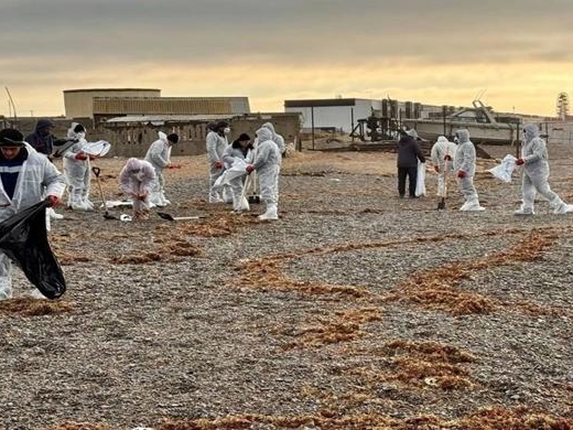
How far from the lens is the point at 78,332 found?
9229 mm

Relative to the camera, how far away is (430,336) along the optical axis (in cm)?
895

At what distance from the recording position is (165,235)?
16572 mm

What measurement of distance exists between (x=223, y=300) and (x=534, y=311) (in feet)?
10.9

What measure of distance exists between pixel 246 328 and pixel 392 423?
3.15m

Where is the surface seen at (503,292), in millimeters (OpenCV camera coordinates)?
(2453, 880, 11223)

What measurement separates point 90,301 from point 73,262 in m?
2.89

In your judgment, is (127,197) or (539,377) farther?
(127,197)

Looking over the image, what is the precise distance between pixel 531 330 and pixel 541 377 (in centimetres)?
171

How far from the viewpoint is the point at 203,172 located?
31.8 meters

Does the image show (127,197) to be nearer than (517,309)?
No

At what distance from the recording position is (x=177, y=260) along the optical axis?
14.0 meters

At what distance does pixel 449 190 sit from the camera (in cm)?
2677

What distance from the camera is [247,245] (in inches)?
616

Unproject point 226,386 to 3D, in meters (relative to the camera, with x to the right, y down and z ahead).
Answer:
(-0.45, 1.27, 7.34)

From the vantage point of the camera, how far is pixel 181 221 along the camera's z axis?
18.5 m

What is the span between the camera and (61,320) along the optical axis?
9.76 m

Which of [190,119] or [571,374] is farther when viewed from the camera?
[190,119]

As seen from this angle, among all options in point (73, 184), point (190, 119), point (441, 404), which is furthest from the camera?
point (190, 119)

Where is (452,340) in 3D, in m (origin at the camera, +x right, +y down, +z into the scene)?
(1.48, 1.12, 8.83)

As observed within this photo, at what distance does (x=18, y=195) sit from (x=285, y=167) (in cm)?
2448

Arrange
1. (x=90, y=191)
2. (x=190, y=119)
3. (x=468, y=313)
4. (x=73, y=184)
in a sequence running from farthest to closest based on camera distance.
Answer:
1. (x=190, y=119)
2. (x=90, y=191)
3. (x=73, y=184)
4. (x=468, y=313)

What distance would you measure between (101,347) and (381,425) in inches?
123
